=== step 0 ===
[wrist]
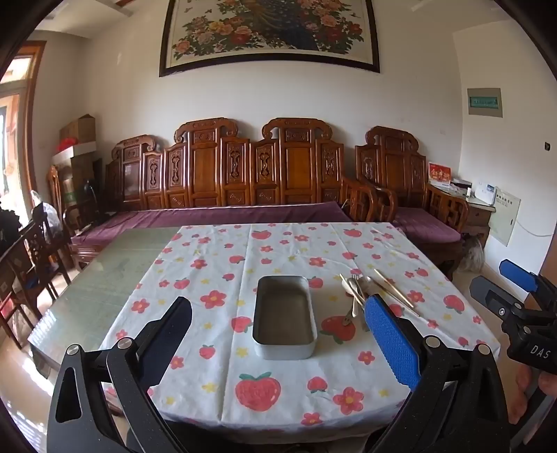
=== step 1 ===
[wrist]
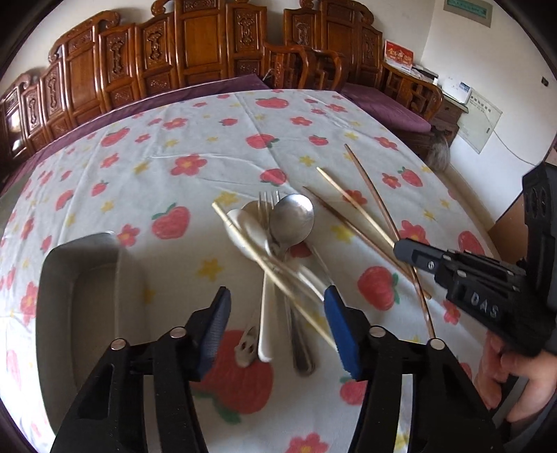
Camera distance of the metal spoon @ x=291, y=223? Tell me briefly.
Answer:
That's 0.20 meters.
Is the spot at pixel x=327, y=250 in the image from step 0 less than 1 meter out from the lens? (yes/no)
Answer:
yes
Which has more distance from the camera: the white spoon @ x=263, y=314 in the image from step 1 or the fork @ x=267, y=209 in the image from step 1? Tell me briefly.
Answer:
That's the fork.
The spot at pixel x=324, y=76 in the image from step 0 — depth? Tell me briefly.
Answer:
Close to 1.28 meters.
